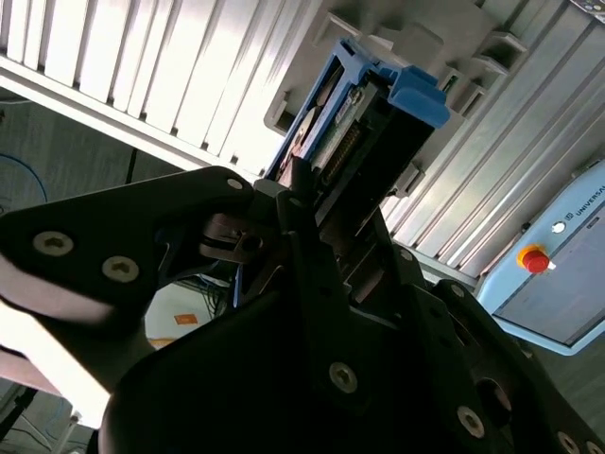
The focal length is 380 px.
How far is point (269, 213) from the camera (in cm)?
11.6
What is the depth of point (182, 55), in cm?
41.1
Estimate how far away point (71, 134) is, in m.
1.295
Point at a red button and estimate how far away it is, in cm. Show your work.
Pixel: (536, 260)
Endpoints: (527, 252), (545, 270)
Size in the image = √((545 - 527)² + (270 - 252)²) = 25 px
Real size ≈ 3.2 cm
Distance = focal length · real size / size in the image = 380 · 3.2 / 25 = 48.6 cm
